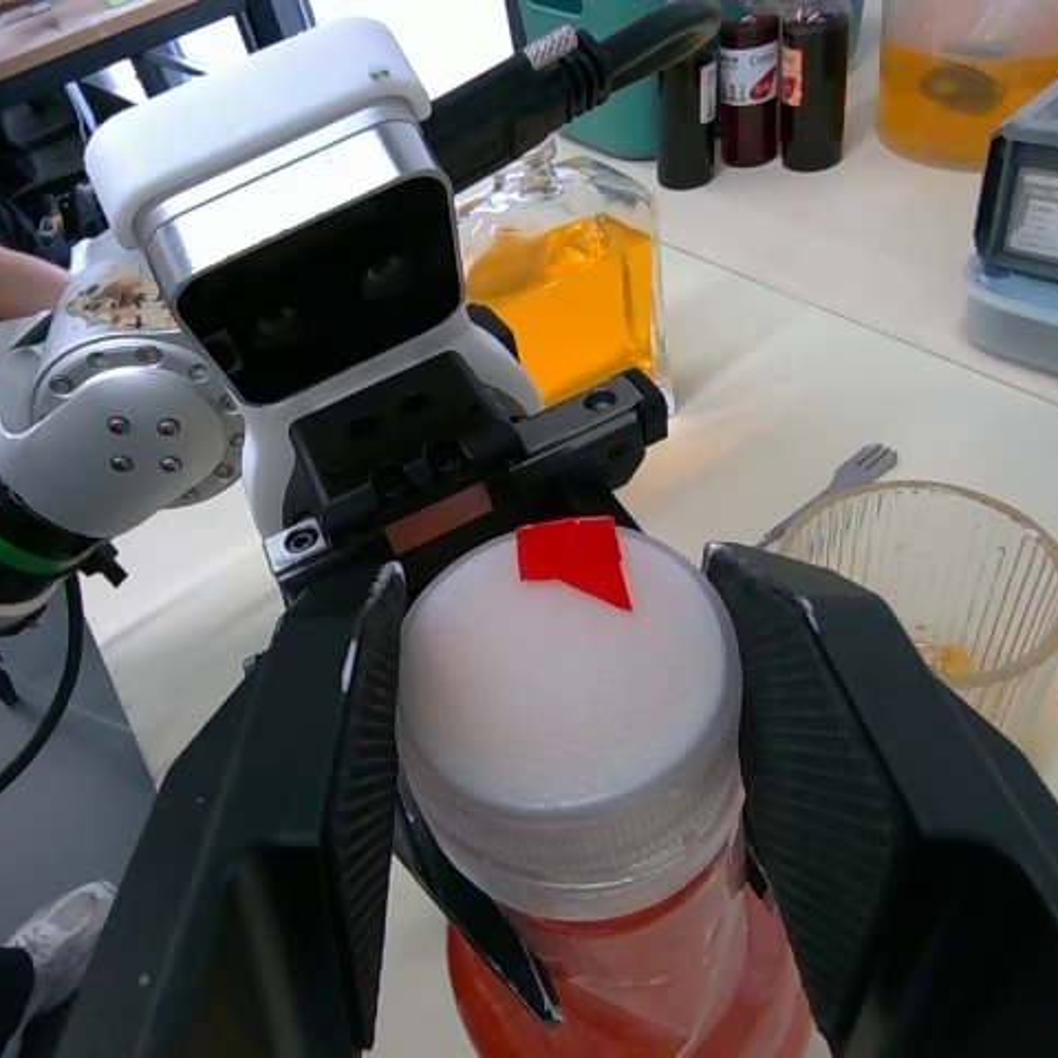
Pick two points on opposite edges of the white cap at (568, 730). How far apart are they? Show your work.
Real span ≈ 3.6 cm
Opposite edges: (568, 585), (568, 918)
Apparent span = 918 - 585 = 333 px
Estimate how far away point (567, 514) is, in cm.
14.2
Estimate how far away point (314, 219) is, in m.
0.11
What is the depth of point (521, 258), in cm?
35.2
